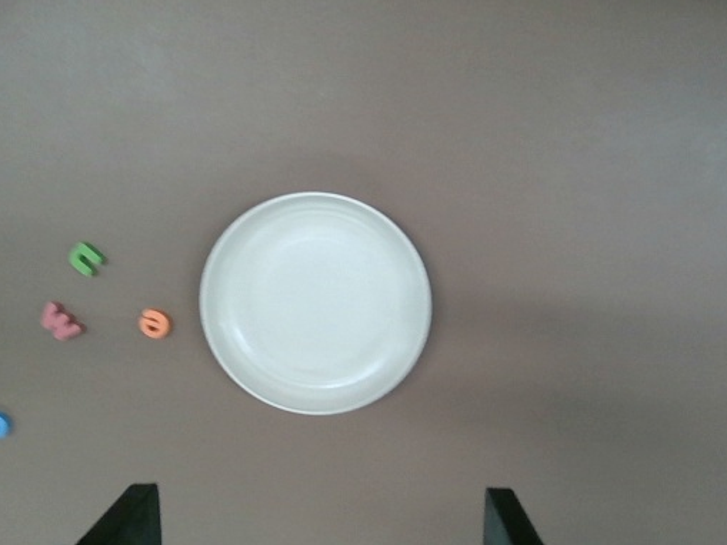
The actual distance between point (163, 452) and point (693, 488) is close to 521 mm.
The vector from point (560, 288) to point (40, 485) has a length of 541 mm.
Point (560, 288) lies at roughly 498 mm from the camera.
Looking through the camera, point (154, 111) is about 477 mm away.
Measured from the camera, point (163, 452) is 531 mm away.
